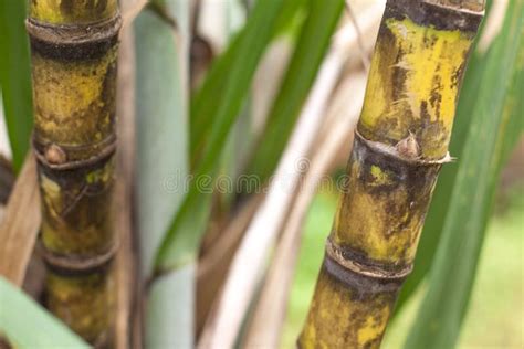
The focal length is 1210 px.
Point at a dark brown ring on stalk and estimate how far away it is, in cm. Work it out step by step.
Position in the image: (397, 155)
Edge pixels: (355, 137), (451, 161)
Size in pixels = √((451 − 355)² + (161 − 137)²) = 99 px
Real size ≈ 4.0 cm
Distance from the camera = focal length × real size / size in pixels = 1210 × 4.0 / 99 = 48.9 cm
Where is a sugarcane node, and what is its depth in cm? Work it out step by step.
Position in the image: (73, 39)
Edge pixels: (30, 41), (117, 38)
Size in pixels = √((117 − 30)² + (41 − 38)²) = 87 px
Real size ≈ 3.8 cm
Distance from the camera = focal length × real size / size in pixels = 1210 × 3.8 / 87 = 52.9 cm
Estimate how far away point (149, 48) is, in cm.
62.8
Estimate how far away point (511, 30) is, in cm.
54.8
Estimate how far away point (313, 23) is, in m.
0.659
